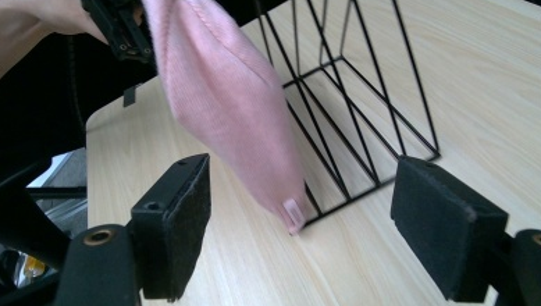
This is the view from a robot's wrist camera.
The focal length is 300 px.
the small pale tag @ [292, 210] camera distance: 0.258 meters.
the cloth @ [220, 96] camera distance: 0.194 meters.
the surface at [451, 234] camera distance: 0.073 meters.
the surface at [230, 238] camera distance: 0.305 meters.
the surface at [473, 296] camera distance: 0.072 meters.
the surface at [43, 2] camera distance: 0.360 meters.
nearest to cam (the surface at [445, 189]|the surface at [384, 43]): The surface at [445, 189].
